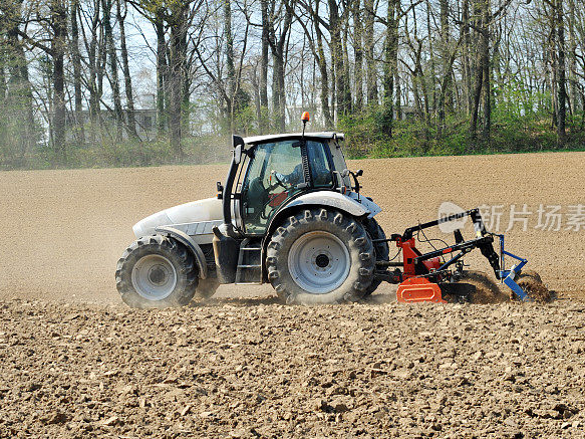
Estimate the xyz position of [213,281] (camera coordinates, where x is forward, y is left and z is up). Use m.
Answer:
(18.53, 0.98, -0.77)

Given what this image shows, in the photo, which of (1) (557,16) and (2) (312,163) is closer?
(2) (312,163)

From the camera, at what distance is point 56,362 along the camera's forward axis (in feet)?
40.3

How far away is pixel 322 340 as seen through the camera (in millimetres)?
12862

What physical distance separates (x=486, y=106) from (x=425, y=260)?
4313 cm

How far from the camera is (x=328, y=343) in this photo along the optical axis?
499 inches

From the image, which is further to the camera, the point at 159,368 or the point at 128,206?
the point at 128,206

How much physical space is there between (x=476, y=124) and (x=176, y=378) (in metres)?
47.4

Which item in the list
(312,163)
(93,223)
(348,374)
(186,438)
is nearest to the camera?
(186,438)

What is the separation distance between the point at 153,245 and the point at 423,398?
300 inches

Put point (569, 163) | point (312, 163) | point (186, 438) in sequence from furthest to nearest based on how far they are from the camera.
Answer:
point (569, 163) > point (312, 163) > point (186, 438)

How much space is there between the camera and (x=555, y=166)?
42.3 m

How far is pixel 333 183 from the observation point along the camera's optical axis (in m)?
16.9

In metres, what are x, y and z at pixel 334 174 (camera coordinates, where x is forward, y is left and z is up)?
(16.87, -0.47, 0.51)

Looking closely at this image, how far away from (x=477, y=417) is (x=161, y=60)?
54.2 meters

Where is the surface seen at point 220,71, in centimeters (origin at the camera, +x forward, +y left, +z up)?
(6450, 310, 634)

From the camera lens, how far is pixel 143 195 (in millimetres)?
39702

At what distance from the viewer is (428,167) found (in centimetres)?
4385

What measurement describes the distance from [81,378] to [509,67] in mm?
51079

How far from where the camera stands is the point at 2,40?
5984cm

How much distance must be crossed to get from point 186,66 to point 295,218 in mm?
48160

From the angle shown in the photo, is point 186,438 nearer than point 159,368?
Yes

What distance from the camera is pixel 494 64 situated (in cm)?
6015
